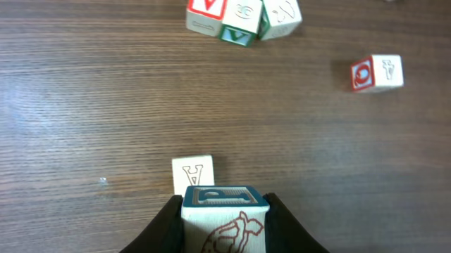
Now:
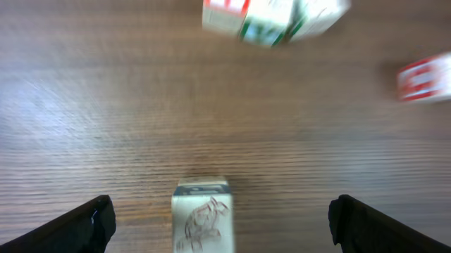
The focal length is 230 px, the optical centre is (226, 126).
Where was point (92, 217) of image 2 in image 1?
on the gripper
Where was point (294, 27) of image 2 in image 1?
[262, 32]
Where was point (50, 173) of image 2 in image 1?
[58, 155]
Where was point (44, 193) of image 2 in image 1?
[53, 171]
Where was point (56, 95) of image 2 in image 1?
[60, 88]
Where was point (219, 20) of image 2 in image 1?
[200, 24]
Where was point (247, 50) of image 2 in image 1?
[224, 50]
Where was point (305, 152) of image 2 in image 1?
[273, 134]
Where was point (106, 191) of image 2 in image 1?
[107, 168]
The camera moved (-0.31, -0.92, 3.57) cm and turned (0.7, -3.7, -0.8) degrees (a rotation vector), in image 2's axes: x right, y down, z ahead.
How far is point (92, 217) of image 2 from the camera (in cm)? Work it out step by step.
Same point in image 1: it moves with the camera, so can't triangulate
Depth: about 8.1 cm
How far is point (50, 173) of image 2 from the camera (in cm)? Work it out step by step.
Same point in image 1: (58, 155)
Lens distortion: small
With the camera's turn undone = (58, 155) rotated by (-0.7, 3.7, 0.8) degrees = (79, 154)
Parallax in x = 79 - 50 = 29 px
Pixels from centre = 79 - 226 = -147 px
Depth = (focal length * move right - pixels from centre * move ahead) / parallax = (230 * (-0.31) - (-147) * 3.57) / 29 = (-71.3 - (-524.79)) / 29 = 453.49 / 29 = 15.6 cm
